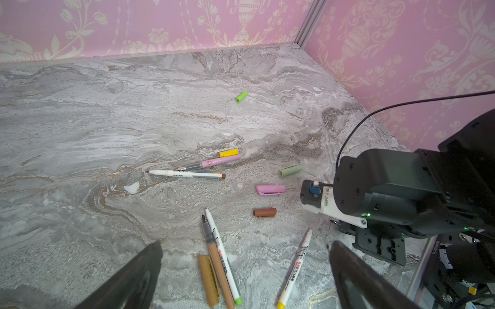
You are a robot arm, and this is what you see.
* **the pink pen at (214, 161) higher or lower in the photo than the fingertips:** higher
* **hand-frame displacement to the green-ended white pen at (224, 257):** 3 centimeters left; 16 centimeters down; 10 centimeters forward
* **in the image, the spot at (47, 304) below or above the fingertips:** below
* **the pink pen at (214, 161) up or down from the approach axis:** down
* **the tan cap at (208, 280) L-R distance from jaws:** 5 centimeters left
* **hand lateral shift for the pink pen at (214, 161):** 6 centimeters left
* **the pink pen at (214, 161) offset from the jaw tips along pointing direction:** 23 centimeters
